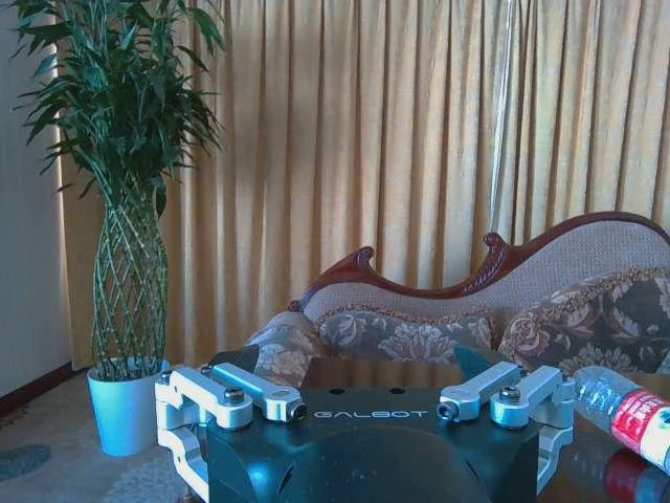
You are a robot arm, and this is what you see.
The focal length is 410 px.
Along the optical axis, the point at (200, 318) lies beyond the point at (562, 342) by 0.94 m.
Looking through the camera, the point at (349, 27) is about 2.24 m away.
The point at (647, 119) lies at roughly 2.22 m from the camera.
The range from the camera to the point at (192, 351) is 2.46 m.
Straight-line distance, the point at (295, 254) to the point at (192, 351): 0.86 m.
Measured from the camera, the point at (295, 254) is 2.41 m away.
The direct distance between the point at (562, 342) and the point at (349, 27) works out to 1.89 m.
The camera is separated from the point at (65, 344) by 2.48 m.
